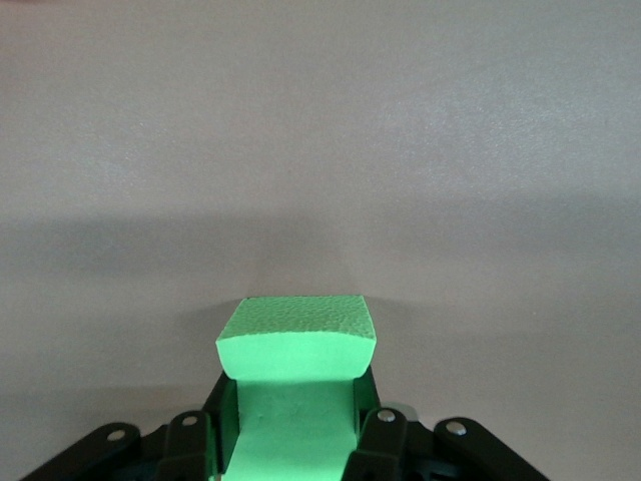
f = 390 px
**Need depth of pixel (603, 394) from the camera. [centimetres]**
Approximately 20.7 cm.

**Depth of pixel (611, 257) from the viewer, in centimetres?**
Somewhere near 19.5 cm.

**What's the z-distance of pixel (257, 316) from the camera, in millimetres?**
Somewhere near 155 mm.

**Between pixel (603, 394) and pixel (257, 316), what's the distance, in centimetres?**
Looks like 19.2 cm.

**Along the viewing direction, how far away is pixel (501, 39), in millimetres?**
180 mm from the camera.

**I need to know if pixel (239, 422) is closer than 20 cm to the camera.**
Yes.

